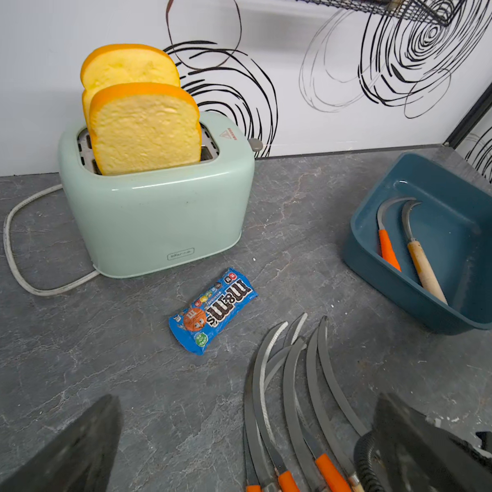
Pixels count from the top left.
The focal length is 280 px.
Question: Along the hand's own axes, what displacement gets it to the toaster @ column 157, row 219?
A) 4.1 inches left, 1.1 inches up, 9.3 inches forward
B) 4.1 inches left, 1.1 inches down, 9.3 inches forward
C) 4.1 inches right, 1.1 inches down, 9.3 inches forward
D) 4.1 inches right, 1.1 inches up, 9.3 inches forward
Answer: B)

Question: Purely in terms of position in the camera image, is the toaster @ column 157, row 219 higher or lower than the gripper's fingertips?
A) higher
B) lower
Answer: A)

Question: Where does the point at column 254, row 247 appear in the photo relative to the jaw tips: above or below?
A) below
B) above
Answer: B)

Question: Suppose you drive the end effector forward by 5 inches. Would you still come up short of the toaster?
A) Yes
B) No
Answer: A)

